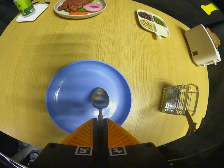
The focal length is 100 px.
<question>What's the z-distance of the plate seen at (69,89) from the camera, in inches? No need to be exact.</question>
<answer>Somewhere near 9 in.</answer>
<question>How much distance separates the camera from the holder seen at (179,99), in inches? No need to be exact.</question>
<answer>11 in.</answer>
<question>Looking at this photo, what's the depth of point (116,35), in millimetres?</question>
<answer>The camera is 298 mm from point (116,35).</answer>
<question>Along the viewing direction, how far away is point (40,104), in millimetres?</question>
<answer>Somewhere near 210 mm.</answer>
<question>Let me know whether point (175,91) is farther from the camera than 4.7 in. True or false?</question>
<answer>True</answer>
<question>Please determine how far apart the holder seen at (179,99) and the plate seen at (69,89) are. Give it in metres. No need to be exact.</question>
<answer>Somewhere around 0.34 m.</answer>
